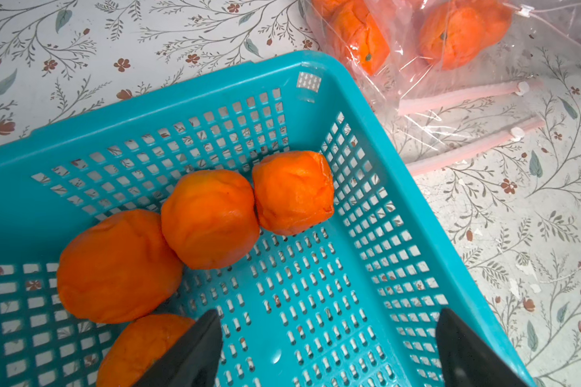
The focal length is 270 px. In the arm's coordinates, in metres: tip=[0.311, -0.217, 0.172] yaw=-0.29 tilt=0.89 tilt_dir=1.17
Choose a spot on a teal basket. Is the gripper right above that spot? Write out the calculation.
Teal basket: pixel (328, 304)
Spot straight below the gripper: (305, 306)
Offset right in the image ≈ 0.022 m
Offset up in the image ≈ 0.001 m
Image right, in the arm's axes = (cos(yaw), sin(yaw)) = (cos(-0.29), sin(-0.29)) = (0.958, -0.286)
Image up, in the arm's axes = (-sin(yaw), cos(yaw)) = (0.286, 0.958)
Move = offset right × image right + offset up × image up = 0.022 × (0.958, -0.286) + 0.001 × (0.286, 0.958) = (0.021, -0.005) m
Goal = tip + move = (0.311, -0.217) + (0.021, -0.005) = (0.332, -0.222) m
Length of the move = √(0.021² + (-0.005)²) = 0.022 m
Lined up (within 0.02 m)? 0.022 ≥ 0.02, so no
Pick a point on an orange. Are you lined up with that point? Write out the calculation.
Orange: pixel (119, 271)
Spot straight below the gripper: (305, 306)
Offset right in the image ≈ -0.119 m
Offset up in the image ≈ 0.022 m
Image right, in the arm's axes = (cos(yaw), sin(yaw)) = (cos(-0.29), sin(-0.29)) = (0.958, -0.286)
Image up, in the arm's axes = (-sin(yaw), cos(yaw)) = (0.286, 0.958)
Move = offset right × image right + offset up × image up = -0.119 × (0.958, -0.286) + 0.022 × (0.286, 0.958) = (-0.108, 0.055) m
Goal = tip + move = (0.311, -0.217) + (-0.108, 0.055) = (0.203, -0.162) m
Length of the move = √((-0.108)² + 0.055²) = 0.121 m
Lined up (within 0.02 m)? 0.121 ≥ 0.02, so no
